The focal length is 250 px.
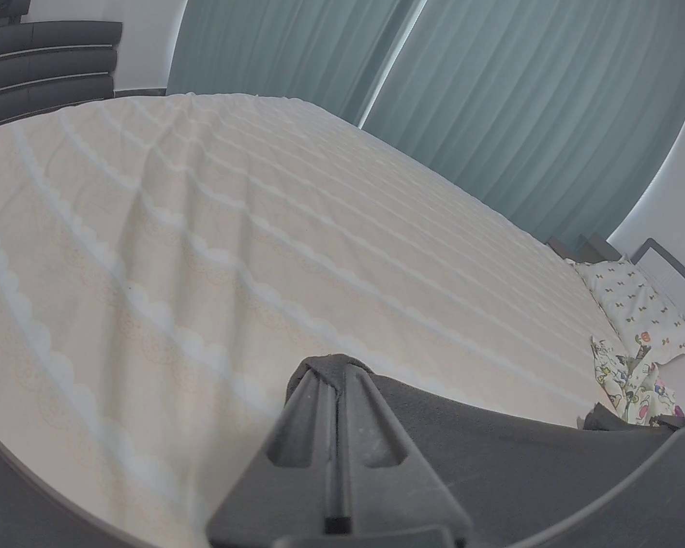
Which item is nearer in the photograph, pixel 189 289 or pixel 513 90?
pixel 189 289

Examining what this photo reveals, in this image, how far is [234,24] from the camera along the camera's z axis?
1.030 m

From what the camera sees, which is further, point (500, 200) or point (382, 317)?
point (500, 200)

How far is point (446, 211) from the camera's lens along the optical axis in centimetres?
63.2

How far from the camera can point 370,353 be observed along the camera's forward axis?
21.5cm

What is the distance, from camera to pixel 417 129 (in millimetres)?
1227

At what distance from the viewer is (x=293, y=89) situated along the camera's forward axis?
1.250 m

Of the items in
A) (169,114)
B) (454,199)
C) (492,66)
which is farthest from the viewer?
(492,66)

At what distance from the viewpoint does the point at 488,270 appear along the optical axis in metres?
0.470

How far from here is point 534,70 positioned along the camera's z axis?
846mm

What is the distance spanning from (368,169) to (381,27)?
1.081 metres

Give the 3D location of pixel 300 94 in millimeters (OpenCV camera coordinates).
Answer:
(-250, -1070, 1261)

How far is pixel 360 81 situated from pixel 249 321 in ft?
4.802

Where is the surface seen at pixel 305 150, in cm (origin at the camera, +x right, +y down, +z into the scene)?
(-7.9, -26.6, 49.6)

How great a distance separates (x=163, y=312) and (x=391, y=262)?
263 millimetres

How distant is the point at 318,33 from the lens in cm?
100.9

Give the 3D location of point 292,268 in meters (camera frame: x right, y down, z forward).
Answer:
(-0.048, -0.005, 0.243)

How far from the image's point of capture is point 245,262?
218 millimetres

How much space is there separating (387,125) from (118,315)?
1.479 meters

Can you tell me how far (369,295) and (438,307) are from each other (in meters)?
0.100

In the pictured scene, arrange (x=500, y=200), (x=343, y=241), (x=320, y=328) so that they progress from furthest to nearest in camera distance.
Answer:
(x=500, y=200) > (x=343, y=241) > (x=320, y=328)

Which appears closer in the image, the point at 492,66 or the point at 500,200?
the point at 492,66

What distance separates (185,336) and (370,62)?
151.1 centimetres
